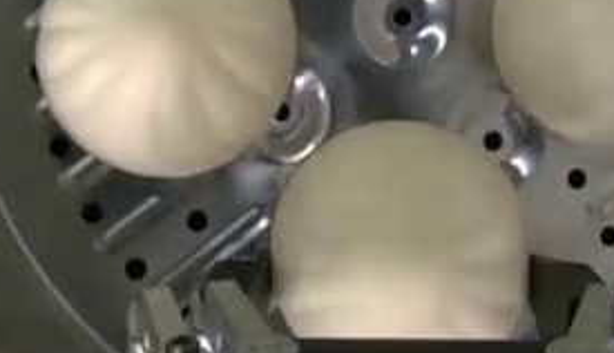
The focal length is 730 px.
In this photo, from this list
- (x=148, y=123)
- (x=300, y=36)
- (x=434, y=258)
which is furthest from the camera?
(x=300, y=36)

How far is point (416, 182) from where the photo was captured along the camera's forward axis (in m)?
0.227

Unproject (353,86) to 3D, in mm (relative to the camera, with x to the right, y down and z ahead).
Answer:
(16, -30, 241)

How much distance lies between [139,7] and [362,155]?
0.271ft

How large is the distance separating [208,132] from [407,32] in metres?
0.079

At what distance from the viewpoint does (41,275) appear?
0.240 meters

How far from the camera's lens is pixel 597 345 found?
157 millimetres

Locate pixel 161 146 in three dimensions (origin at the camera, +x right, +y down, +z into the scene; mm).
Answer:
(-39, -9, 201)

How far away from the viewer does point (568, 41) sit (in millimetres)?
200

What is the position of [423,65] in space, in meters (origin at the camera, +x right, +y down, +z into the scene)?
(0.039, -0.037, 0.240)

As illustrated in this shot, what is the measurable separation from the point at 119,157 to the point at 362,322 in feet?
0.275

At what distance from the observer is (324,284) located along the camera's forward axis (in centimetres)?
22.3

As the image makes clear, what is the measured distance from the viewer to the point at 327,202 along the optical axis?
0.754ft

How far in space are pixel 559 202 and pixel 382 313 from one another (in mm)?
76

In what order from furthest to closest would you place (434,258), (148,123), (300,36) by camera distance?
(300,36) > (434,258) > (148,123)

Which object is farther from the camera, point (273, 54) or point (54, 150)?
point (54, 150)

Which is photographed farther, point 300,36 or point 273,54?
point 300,36

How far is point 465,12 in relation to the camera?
0.238 meters

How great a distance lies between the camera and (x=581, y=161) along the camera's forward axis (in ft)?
0.795

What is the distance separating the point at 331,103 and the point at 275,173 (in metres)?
0.029

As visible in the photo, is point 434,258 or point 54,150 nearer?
point 434,258

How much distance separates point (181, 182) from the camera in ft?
0.801

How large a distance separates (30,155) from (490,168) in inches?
5.77
